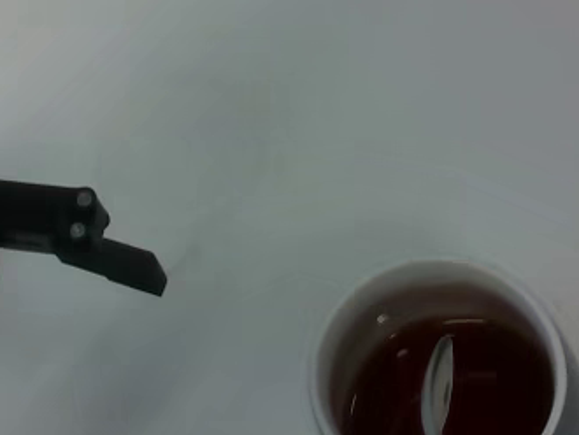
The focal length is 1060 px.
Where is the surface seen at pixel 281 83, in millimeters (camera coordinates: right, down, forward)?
(-4, -62, 492)

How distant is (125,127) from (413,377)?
19.5 cm

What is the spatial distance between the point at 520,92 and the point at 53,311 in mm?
226

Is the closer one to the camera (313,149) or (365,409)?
(365,409)

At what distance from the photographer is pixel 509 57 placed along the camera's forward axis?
1.537 feet

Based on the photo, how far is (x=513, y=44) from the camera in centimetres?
47.1

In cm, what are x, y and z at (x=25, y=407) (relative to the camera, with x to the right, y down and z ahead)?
(-11.4, 8.2, 45.4)

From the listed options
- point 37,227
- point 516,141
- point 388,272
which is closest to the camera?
point 37,227

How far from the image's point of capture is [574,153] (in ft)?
1.451

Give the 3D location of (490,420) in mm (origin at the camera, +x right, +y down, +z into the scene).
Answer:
(72, 73, 383)

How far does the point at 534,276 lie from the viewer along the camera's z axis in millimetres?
424

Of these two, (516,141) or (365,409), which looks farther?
(516,141)

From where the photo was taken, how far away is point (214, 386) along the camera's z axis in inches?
17.20

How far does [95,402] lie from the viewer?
44.7 centimetres

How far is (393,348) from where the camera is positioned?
1.284 feet

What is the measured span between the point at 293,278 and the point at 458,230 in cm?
7.1

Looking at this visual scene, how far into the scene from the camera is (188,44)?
1.691 ft

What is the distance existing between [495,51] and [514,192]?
0.227 ft

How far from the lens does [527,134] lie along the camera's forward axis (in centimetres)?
45.1

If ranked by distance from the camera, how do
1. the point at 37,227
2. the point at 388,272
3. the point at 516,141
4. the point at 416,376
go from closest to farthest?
the point at 37,227
the point at 388,272
the point at 416,376
the point at 516,141

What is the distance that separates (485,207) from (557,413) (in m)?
0.138

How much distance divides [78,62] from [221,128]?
91 millimetres

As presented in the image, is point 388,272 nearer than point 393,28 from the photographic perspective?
Yes
